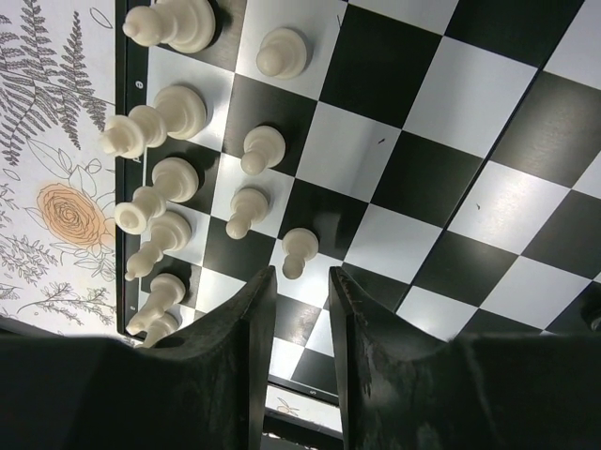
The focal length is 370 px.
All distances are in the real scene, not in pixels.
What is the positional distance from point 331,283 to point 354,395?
63 millimetres

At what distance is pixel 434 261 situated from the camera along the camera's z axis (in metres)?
0.157

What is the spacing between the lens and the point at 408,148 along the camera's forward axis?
13.4 cm

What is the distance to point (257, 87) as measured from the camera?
0.132 metres

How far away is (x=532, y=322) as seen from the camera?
16.4 centimetres

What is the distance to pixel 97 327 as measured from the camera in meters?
0.252

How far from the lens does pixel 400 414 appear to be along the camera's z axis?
0.177 feet

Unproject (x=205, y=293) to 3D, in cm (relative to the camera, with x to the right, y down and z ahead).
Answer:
(-5.2, 3.4, 19.2)

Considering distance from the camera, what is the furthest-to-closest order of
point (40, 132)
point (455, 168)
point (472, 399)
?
point (40, 132) → point (455, 168) → point (472, 399)

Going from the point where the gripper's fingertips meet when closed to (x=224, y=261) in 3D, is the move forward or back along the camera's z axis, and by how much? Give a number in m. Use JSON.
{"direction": "forward", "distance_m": 0.029}

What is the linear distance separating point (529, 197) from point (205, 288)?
0.152m

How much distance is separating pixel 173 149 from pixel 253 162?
48 mm

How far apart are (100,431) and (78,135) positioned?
0.593ft

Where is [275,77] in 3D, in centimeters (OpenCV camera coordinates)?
(-1.0, -5.4, 13.0)

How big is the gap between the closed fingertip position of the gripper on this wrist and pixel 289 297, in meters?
0.037

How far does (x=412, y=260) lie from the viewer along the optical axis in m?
0.158

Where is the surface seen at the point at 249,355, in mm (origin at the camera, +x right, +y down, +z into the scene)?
(-13, 30, 86)

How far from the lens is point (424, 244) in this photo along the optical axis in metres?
0.153

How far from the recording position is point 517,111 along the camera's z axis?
0.121 metres

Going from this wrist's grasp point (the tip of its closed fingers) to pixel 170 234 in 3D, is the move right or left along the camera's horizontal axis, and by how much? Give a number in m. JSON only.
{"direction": "left", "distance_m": 0.057}

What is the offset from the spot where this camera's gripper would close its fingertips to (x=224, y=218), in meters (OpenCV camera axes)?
(-0.034, -0.024, 0.016)

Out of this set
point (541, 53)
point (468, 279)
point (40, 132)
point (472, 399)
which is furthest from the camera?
point (40, 132)

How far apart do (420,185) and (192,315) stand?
0.140 m

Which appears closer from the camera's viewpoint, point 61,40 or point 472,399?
point 472,399

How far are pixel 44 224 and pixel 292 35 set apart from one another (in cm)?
18.2

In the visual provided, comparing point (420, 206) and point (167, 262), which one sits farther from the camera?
point (167, 262)

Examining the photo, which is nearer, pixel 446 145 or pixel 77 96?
pixel 446 145
